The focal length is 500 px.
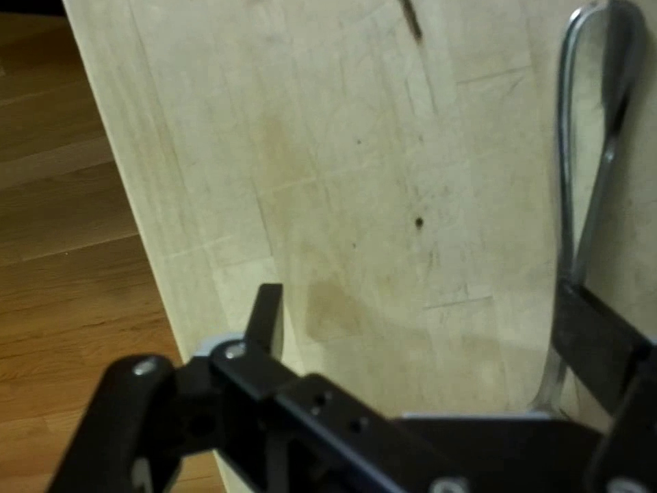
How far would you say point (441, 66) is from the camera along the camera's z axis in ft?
0.505

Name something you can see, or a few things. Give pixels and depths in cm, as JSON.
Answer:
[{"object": "spoon", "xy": [624, 55], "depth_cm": 14.9}]

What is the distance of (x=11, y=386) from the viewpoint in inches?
48.94

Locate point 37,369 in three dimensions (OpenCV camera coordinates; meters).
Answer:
(-0.714, 0.302, 1.224)

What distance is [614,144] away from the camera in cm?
15.6

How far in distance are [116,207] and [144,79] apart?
1.020 m

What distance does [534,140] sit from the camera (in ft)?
0.517

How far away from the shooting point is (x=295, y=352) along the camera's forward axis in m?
0.183

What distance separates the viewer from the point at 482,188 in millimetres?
163

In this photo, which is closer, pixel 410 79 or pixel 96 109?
pixel 410 79

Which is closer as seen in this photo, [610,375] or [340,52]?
[610,375]

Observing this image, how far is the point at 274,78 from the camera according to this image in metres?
0.159

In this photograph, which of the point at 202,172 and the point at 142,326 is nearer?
the point at 202,172

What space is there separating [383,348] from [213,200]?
0.079 m

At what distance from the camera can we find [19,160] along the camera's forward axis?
108.4 cm

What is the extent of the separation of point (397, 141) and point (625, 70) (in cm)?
6.9

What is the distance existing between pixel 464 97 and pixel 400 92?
0.064 ft

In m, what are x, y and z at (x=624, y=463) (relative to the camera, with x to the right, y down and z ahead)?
(0.043, 0.032, 0.074)
